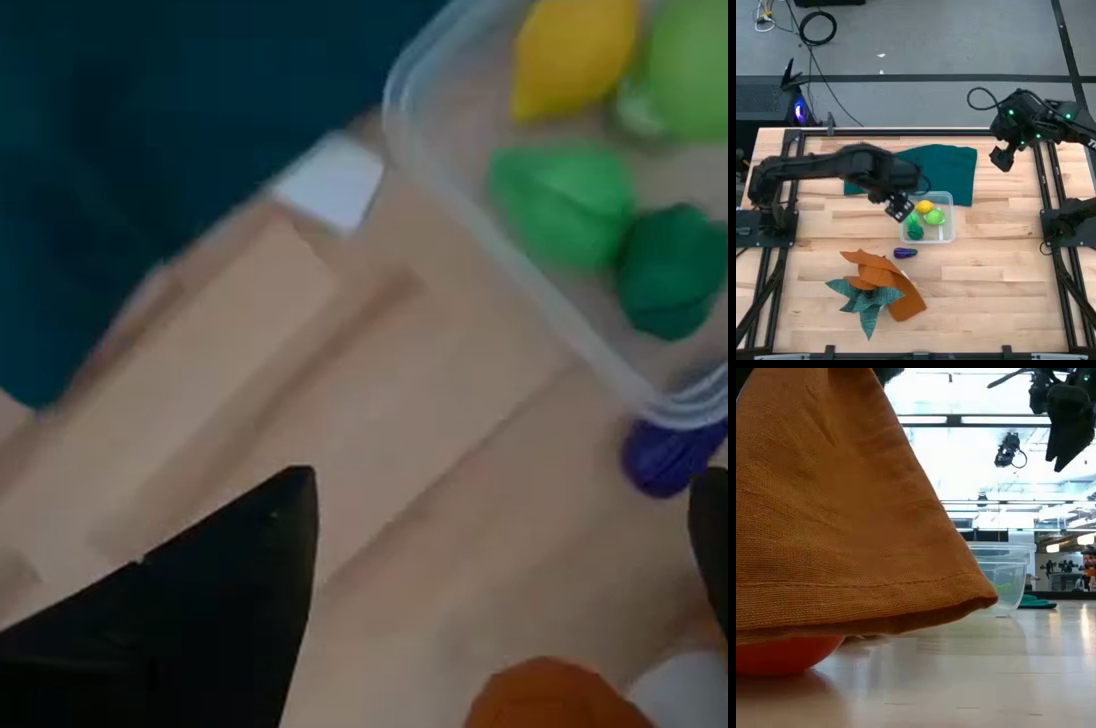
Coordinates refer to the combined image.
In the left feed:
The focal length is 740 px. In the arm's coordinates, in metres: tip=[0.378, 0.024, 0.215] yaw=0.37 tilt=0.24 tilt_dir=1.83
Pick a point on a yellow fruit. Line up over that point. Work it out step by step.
Yellow fruit: at (574, 39)
Where the gripper would land: (451, 371)
Error right in the image ≈ 0.043 m
Error up in the image ≈ 0.127 m
Image right, in the arm's axes = (cos(yaw), sin(yaw)) = (cos(0.37), sin(0.37)) = (0.932, 0.362)
Image up, in the arm's axes = (-sin(yaw), cos(yaw)) = (-0.362, 0.932)
Move = error right · image right + error up · image up = 0.043 · (0.932, 0.362) + 0.127 · (-0.362, 0.932) = (-0.006, 0.134) m
Goal = tip + move = (0.378, 0.024) + (-0.006, 0.134) = (0.372, 0.158) m
Distance to move = √((-0.006)² + 0.134²) = 0.134 m
Lined up to begin with (within 0.02 m)? 0.134 ≥ 0.02, so no
